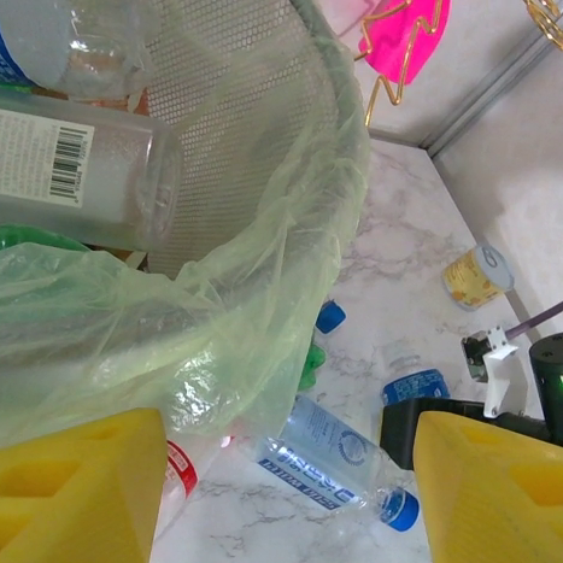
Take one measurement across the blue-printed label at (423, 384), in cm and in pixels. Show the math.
Physical size: about 6.6 cm
Edge pixels: (383, 390), (445, 382)
Size in the image = sqrt((445 - 383)^2 + (390 - 382)^2) = 63 px
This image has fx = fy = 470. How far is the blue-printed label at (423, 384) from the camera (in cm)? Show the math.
Depth = focal length * physical size / size in the image = 470 * 6.6 / 63 = 49.2 cm
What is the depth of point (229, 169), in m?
0.245
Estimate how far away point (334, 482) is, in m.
0.363
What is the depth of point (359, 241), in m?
0.615
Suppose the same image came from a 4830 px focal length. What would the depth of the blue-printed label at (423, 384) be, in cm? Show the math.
Depth = focal length * physical size / size in the image = 4830 * 6.6 / 63 = 506.0 cm
